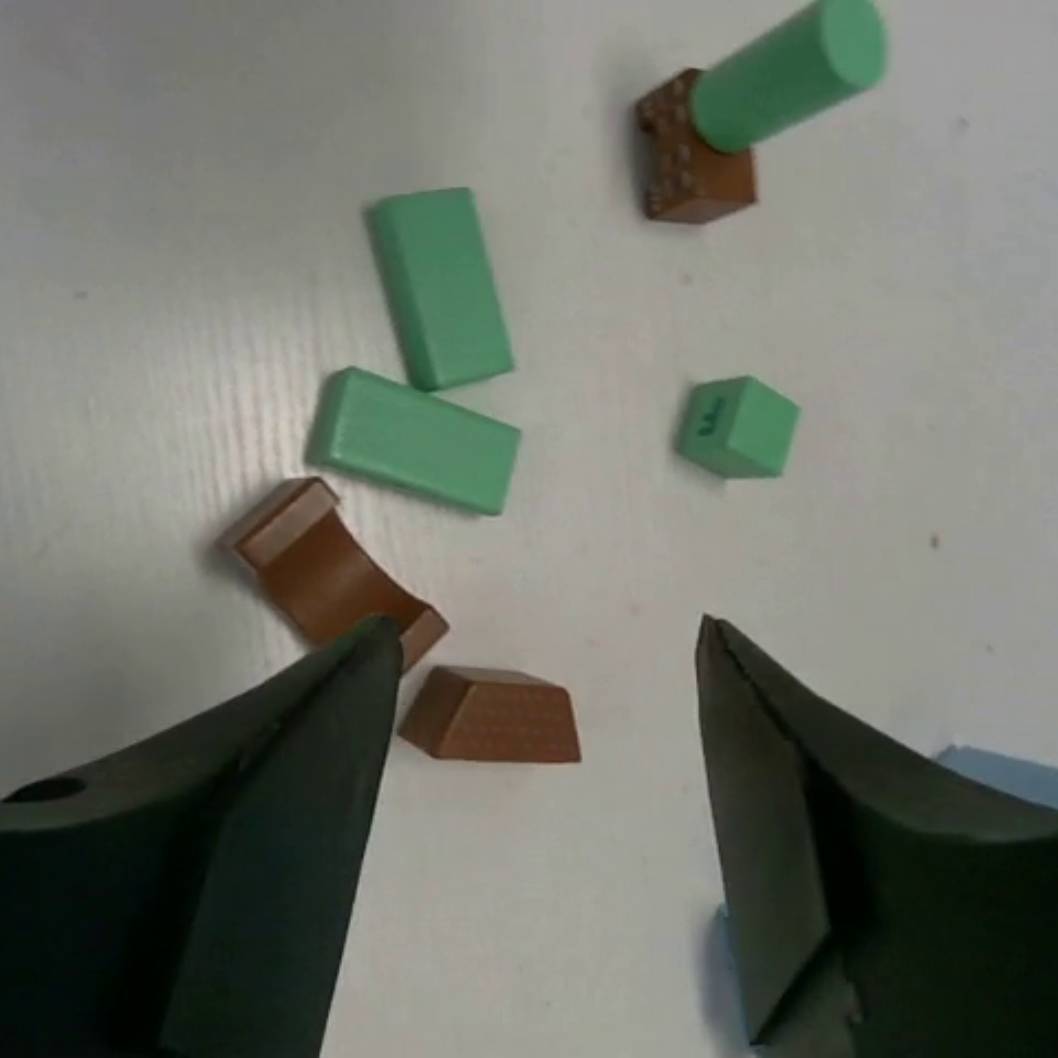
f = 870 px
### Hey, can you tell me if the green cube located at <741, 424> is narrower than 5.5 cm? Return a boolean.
true

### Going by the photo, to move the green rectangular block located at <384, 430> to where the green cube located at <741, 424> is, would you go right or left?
right

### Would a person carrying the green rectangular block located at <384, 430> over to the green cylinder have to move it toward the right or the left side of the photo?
right

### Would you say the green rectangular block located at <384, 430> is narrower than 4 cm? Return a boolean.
true

